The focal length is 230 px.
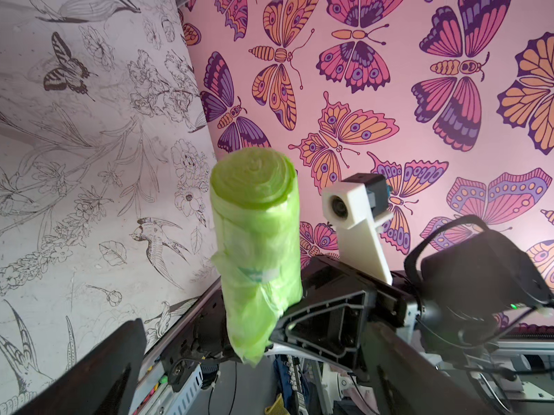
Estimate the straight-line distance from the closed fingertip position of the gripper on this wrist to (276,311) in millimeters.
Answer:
55

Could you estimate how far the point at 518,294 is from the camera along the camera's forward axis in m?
0.187

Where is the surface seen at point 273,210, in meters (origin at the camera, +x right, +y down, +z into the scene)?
(-0.002, 0.001, 0.096)

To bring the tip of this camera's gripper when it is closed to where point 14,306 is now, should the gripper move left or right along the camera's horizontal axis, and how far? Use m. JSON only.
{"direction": "left", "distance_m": 0.259}

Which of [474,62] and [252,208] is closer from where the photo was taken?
[252,208]

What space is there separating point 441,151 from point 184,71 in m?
0.661

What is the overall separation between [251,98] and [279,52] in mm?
131

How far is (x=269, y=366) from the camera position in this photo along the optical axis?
28.38 inches

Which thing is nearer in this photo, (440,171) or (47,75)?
(47,75)

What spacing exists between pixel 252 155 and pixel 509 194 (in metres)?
0.688

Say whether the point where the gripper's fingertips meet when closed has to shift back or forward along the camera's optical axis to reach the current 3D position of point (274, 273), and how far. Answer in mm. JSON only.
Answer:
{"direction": "forward", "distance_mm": 25}

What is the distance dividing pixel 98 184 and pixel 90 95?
0.438ft

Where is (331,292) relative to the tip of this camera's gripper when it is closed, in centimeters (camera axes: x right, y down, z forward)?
(5.0, 1.3, 9.1)

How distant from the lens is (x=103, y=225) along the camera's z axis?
1.040 feet

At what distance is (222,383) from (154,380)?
0.647 ft

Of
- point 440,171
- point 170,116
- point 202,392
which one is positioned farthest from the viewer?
point 440,171

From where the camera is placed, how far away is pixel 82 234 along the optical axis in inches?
11.35

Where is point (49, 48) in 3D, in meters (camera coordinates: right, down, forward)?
(-0.310, -0.203, 0.285)

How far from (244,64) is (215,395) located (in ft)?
2.488

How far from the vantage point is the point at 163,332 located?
38.3 centimetres

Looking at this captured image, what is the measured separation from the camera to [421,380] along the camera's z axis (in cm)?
7.7

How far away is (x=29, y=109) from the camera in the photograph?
253 millimetres

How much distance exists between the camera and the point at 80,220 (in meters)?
0.288

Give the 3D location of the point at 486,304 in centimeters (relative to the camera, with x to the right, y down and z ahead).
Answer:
(16.3, 7.1, 20.1)

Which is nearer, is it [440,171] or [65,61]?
[65,61]

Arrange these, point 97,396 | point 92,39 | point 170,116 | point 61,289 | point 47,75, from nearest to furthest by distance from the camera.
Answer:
point 97,396 < point 61,289 < point 47,75 < point 92,39 < point 170,116

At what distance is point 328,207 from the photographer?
0.212 m
